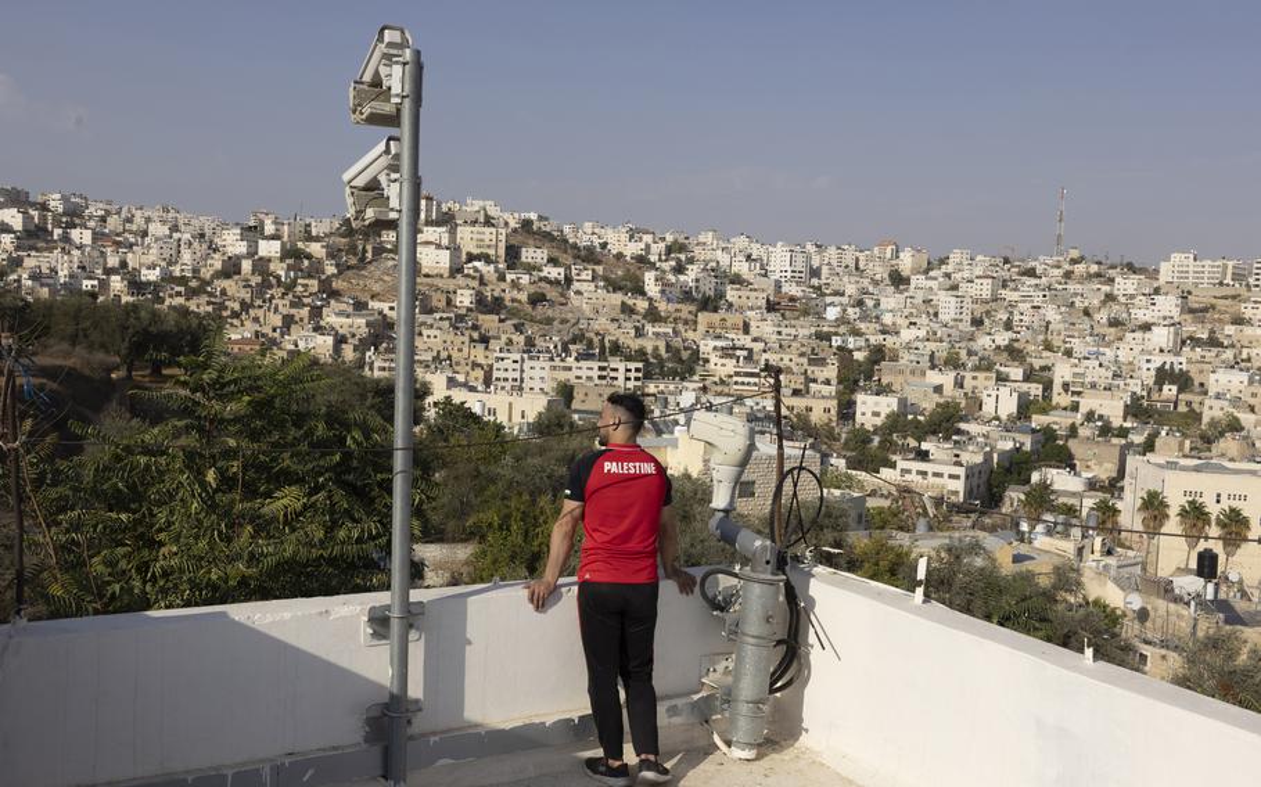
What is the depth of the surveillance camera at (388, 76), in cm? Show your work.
Endpoints: (395, 25), (369, 125)
Real span ≈ 25.4 cm
Span in pixels = sqrt((395 - 369)^2 + (125 - 25)^2) = 103 px
Focal length ≈ 1210 px
Distance from the camera = focal length * real span / span in pixels = 1210 * 25.4 / 103 = 298.4 cm
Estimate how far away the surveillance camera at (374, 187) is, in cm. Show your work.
Endpoints: (386, 136), (386, 225)
Real span ≈ 22.5 cm
Span in pixels = 225 - 136 = 89 px
Distance from the camera = focal length * real span / span in pixels = 1210 * 22.5 / 89 = 305.9 cm
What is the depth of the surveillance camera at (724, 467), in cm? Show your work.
Endpoints: (719, 413), (719, 511)
Real span ≈ 29.1 cm
Span in pixels = 511 - 413 = 98 px
Distance from the camera = focal length * real span / span in pixels = 1210 * 29.1 / 98 = 359.3 cm
